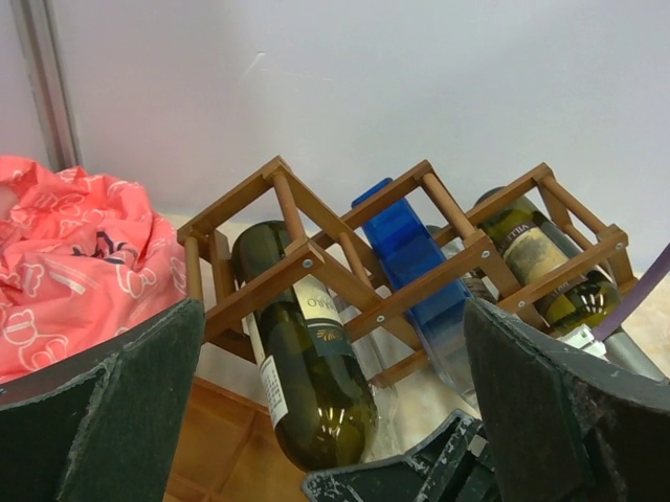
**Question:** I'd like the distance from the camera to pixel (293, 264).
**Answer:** Around 0.322 metres.

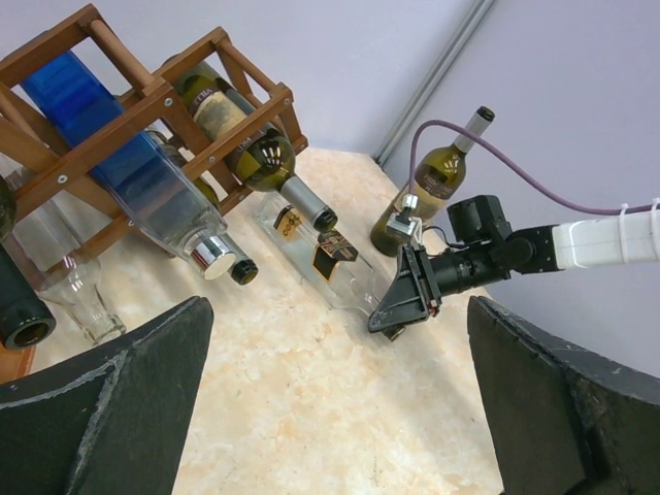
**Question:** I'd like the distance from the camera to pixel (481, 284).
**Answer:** Around 0.608 metres.

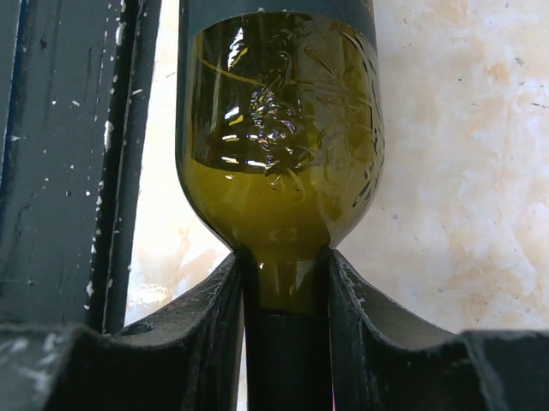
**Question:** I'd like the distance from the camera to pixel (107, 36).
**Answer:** Around 0.236 metres.

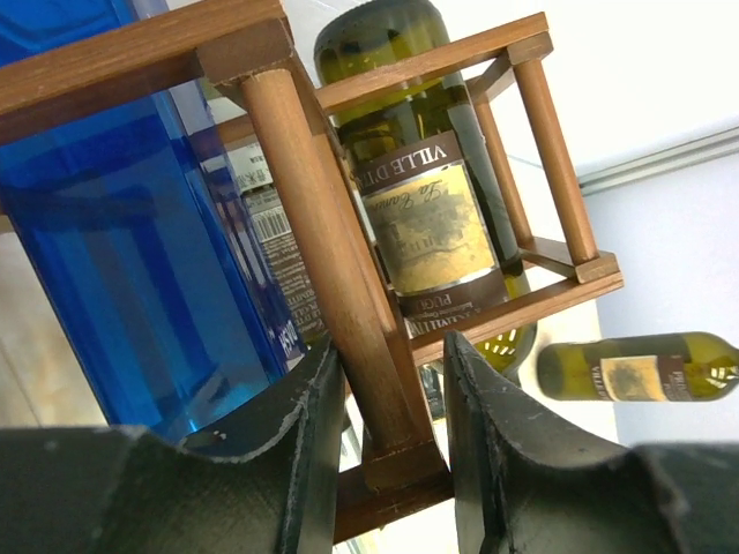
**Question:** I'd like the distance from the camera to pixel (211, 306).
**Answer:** Around 0.167 metres.

